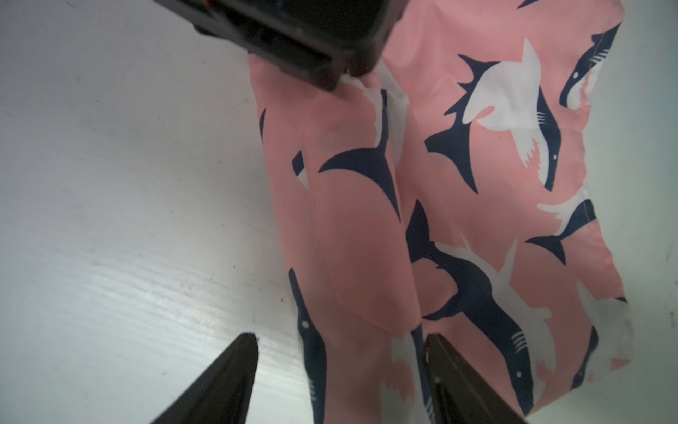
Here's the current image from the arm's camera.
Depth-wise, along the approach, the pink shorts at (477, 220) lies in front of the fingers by ten centimetres.
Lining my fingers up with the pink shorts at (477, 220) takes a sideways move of ten centimetres to the right.
